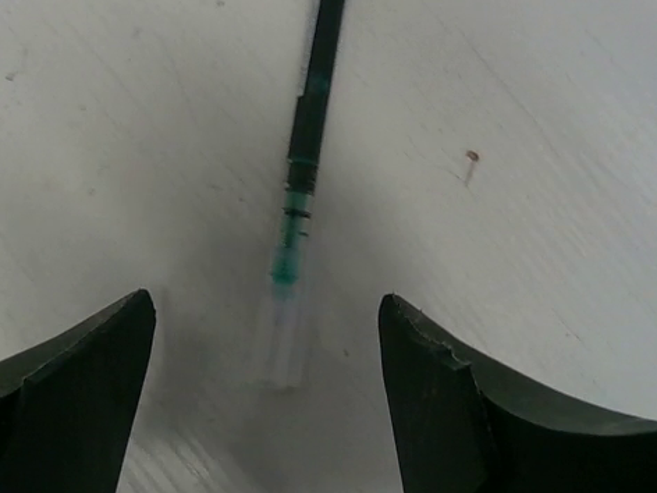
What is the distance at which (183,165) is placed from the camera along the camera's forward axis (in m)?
0.159

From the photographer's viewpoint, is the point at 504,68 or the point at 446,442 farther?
the point at 504,68

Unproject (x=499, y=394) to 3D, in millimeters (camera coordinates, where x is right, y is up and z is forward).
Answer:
(25, -22, 84)

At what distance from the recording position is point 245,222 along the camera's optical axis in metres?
0.160

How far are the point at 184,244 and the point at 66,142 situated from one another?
4.7cm

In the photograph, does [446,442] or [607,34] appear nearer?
[446,442]

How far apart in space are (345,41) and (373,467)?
0.126 m

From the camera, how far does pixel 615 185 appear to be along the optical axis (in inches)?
6.52

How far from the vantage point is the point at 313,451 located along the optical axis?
0.161 metres

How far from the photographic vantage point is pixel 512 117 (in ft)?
0.538

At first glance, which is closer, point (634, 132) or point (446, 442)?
point (446, 442)

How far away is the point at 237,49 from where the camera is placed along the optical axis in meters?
0.160

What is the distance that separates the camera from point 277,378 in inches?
6.31

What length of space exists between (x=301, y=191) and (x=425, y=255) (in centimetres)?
4.1

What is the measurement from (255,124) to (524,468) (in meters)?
0.123

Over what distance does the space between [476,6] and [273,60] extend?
0.062m

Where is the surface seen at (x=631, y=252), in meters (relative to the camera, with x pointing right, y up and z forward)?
(0.089, -0.002, 0.166)

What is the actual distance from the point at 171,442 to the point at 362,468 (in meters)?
0.057

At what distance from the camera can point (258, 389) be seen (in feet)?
0.525

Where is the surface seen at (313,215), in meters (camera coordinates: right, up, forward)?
(-0.005, 0.009, 0.161)

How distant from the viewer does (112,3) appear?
0.158 meters
